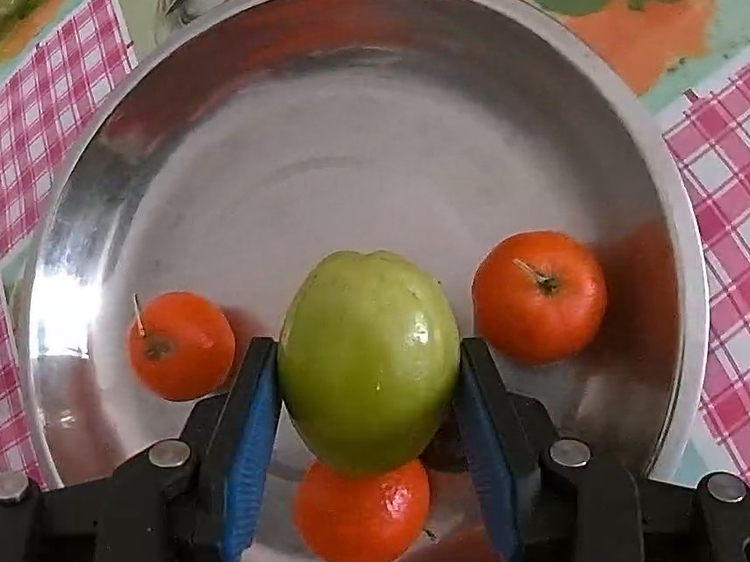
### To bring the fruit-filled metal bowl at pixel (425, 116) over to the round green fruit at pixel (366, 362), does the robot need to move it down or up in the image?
down

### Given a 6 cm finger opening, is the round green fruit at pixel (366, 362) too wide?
no

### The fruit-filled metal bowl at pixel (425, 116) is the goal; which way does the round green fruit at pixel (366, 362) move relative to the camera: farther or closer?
farther

